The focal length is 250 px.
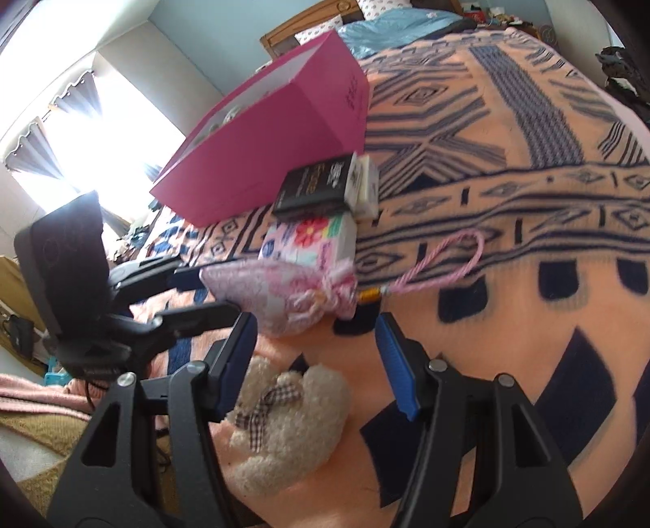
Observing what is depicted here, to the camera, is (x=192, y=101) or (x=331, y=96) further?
(x=192, y=101)

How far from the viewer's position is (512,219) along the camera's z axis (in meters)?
0.116

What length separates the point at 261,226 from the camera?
0.871 ft

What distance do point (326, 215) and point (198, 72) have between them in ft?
10.473

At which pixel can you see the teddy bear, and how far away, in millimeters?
[284, 423], 101 millimeters

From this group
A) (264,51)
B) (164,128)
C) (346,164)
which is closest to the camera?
(346,164)

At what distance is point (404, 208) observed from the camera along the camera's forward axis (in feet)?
0.561

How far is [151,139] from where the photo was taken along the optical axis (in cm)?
204.7

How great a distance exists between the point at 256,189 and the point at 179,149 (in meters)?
0.218

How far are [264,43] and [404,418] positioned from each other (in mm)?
2683

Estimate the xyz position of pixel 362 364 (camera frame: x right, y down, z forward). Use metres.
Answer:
(0.027, 0.062, 0.130)

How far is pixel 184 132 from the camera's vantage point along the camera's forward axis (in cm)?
211.2

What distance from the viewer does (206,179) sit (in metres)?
0.260

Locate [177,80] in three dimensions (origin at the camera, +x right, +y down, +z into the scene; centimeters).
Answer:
(-151.0, -192.3, 193.0)

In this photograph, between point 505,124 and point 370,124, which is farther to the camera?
point 370,124

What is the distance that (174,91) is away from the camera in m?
1.939

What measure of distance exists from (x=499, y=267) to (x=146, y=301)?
47.3cm

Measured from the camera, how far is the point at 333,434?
0.099 meters
